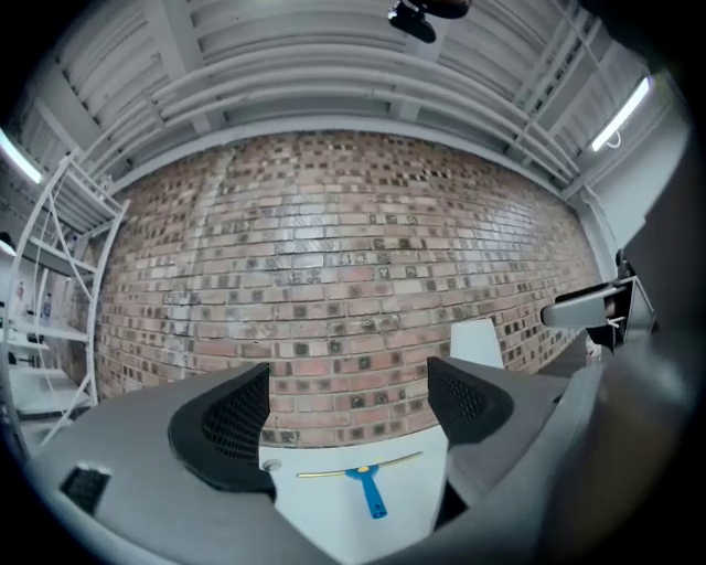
Estimate how far from the lens the point at (345, 274) is.
0.60 meters
How far back from the lens is the point at (300, 146)?
0.80 meters
closer to camera: the point at (419, 272) or the point at (459, 162)?
the point at (419, 272)
how far away is the point at (487, 156) from the camera in this shot
1.09 meters
Along the viewing direction, how far away is the point at (276, 306)?
0.54 meters
Looking at this photo, what's the depth of the point at (204, 246)?
0.57 meters
